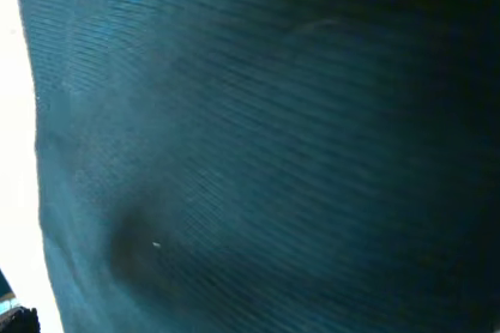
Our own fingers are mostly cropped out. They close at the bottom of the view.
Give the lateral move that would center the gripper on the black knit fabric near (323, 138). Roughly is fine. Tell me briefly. 17 mm right, approximately.
